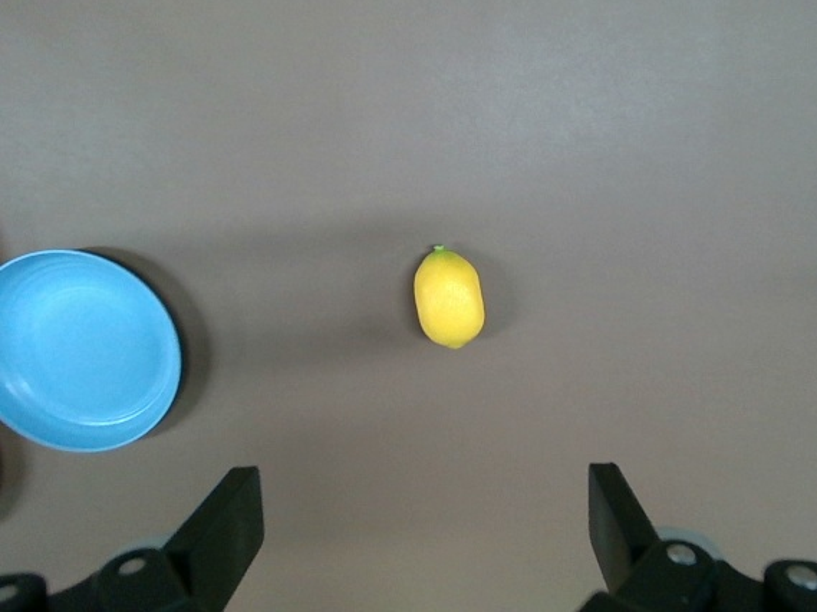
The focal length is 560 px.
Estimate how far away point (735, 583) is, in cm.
10.2
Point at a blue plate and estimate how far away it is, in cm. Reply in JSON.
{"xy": [88, 349], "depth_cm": 53.9}
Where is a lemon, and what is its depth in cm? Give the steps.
Position in the image: (450, 298)
Edge pixels: (440, 246), (457, 348)
Size in pixels = sqrt((457 - 440)^2 + (348 - 246)^2) = 103 px
Actual size ≈ 9.2 cm
Distance from the camera = focal length * actual size / size in pixels = 560 * 9.2 / 103 = 50.0 cm
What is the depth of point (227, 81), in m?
0.492
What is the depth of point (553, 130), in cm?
50.0
